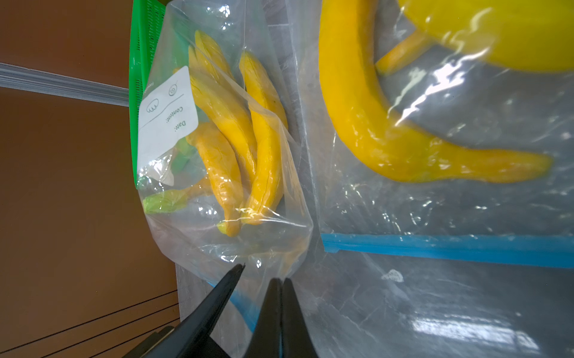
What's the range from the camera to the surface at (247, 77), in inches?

8 in

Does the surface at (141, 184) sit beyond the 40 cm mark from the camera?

no

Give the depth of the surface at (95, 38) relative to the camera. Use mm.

536 mm

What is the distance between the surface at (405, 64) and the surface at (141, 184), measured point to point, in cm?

22 cm

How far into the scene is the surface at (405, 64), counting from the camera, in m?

0.12 m

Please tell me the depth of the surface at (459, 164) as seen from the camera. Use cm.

10 cm

